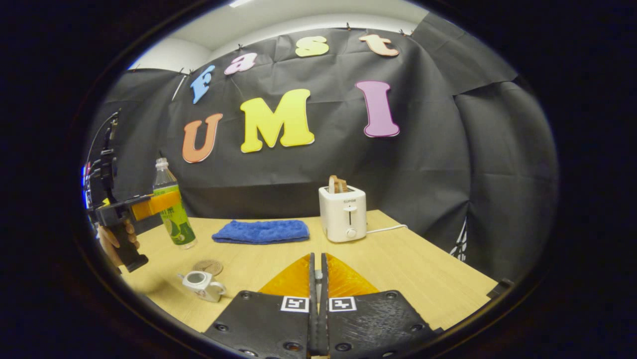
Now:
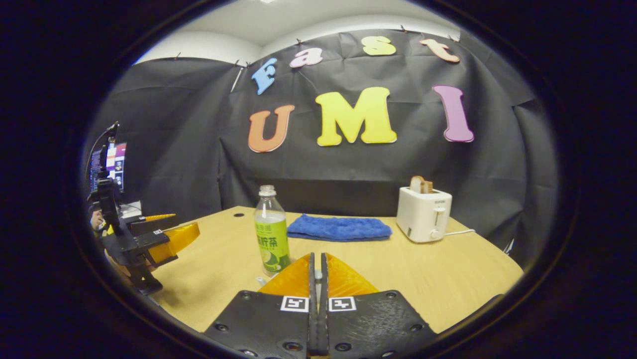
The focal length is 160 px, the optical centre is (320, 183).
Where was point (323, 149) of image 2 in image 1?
[247, 155]
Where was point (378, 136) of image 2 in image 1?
[296, 138]
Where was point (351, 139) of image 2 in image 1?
[271, 144]
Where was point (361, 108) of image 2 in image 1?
[280, 112]
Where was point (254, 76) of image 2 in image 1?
[192, 84]
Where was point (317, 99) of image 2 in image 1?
[242, 106]
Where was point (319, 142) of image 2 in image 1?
[243, 149]
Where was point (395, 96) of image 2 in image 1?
[317, 97]
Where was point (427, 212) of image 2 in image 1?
[338, 212]
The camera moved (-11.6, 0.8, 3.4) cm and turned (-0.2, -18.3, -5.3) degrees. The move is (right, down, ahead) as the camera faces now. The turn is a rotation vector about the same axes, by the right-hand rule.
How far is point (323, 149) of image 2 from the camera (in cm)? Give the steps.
Same point in image 1: (247, 155)
Lens distortion: too large to triangulate
Depth by eye ~ 70.5 cm
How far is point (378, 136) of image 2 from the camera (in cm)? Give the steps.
Same point in image 1: (296, 138)
Lens distortion: too large to triangulate
Depth by eye ~ 61.1 cm
